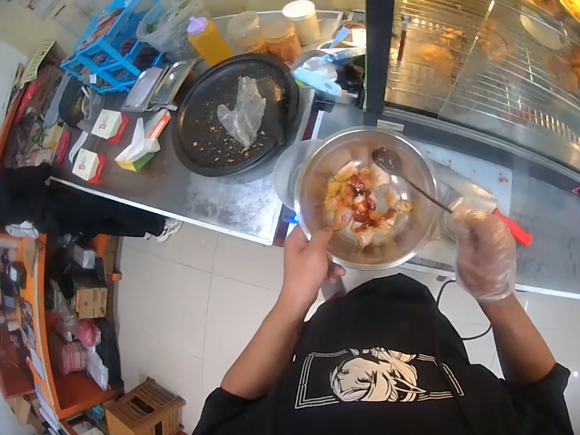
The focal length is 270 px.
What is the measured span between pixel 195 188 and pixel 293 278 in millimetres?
499

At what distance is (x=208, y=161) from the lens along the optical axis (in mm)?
683

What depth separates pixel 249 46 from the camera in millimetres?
673

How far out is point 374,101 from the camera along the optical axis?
0.492m

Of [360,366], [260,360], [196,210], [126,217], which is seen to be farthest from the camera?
[126,217]

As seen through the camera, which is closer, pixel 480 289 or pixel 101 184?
pixel 480 289

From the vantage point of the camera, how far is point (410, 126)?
1.993 feet

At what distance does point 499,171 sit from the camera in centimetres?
53.4

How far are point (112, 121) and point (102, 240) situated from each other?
1222mm

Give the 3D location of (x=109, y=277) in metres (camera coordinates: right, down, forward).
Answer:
(-1.375, 0.422, 1.670)

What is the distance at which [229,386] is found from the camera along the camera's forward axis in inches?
13.83

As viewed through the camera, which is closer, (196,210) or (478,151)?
(478,151)

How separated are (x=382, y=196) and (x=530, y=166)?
0.504 metres

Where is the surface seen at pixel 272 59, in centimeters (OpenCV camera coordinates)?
(-6.5, -44.2, 67.1)

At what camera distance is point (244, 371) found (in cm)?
35.5

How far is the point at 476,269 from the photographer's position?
0.268 m

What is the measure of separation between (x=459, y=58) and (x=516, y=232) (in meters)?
0.415

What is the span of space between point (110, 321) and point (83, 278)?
0.411m

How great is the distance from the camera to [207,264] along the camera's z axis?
5.211ft

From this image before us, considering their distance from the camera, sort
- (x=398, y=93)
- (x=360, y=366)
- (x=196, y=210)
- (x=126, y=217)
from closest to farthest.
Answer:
(x=360, y=366), (x=398, y=93), (x=196, y=210), (x=126, y=217)

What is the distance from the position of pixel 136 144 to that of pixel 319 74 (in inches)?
23.65

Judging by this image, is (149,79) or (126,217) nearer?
(149,79)

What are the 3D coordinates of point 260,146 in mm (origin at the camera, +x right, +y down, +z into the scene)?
(-75, -171, 643)
